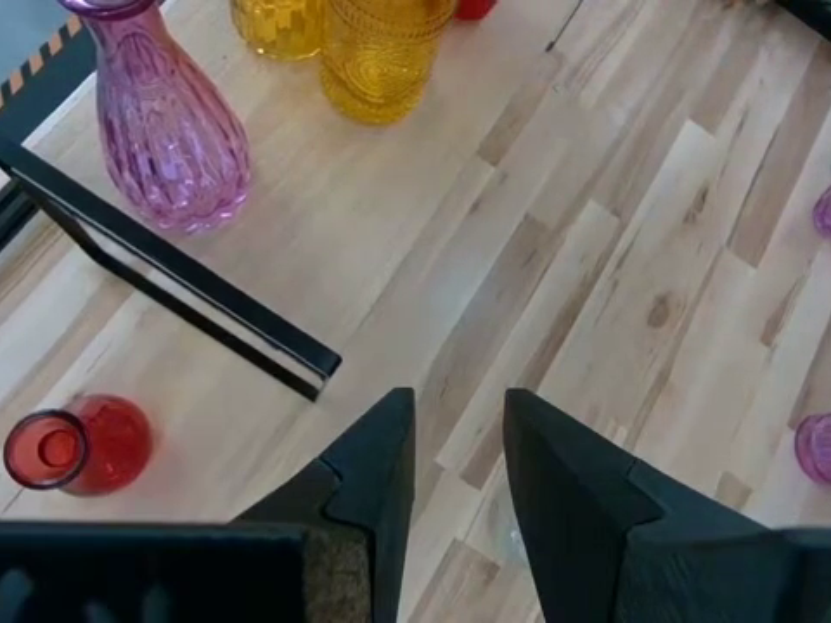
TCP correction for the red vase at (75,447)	Left: 20.3 centimetres; down: 12.1 centimetres
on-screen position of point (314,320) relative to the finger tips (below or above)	Above
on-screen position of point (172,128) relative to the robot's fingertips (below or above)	Above
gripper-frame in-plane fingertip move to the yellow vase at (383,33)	Left: 2.6 centimetres; up: 9.0 centimetres
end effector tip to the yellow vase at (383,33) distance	21.1 centimetres
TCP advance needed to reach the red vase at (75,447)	17.2 centimetres
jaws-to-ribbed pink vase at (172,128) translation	Left: 11.3 centimetres; up: 5.0 centimetres; forward: 15.0 centimetres
